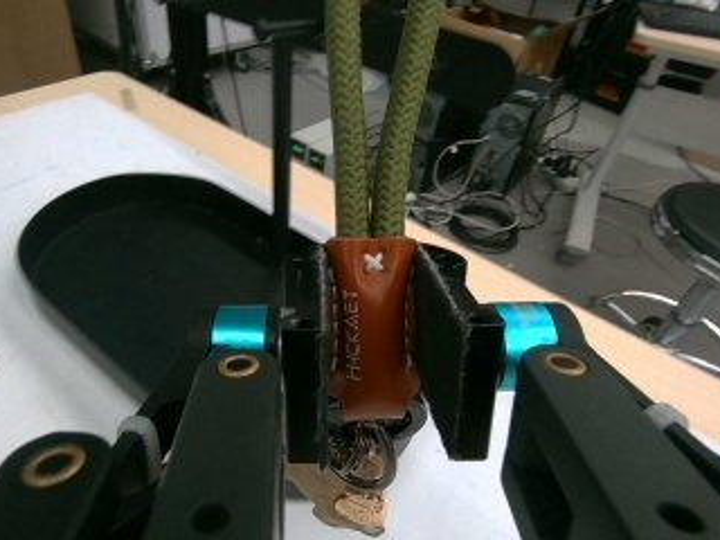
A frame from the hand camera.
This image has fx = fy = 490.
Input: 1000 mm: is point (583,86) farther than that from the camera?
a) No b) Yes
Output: b)
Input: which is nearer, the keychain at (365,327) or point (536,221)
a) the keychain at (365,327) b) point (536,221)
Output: a)
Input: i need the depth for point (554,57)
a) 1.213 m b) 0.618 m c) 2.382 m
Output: c)
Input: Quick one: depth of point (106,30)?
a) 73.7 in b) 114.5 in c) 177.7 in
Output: a)
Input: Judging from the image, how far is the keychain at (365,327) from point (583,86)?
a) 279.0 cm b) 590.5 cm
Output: a)
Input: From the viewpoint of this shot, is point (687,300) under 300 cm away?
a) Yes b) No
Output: a)
